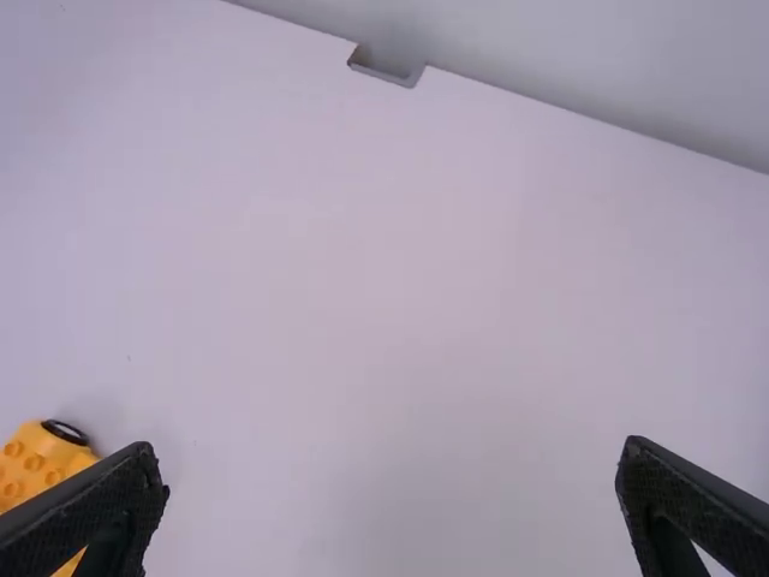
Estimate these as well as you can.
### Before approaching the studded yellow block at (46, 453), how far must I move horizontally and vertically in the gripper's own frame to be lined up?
left 0.193 meters, then down 0.123 meters

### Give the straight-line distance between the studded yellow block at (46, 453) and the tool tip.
0.262 meters

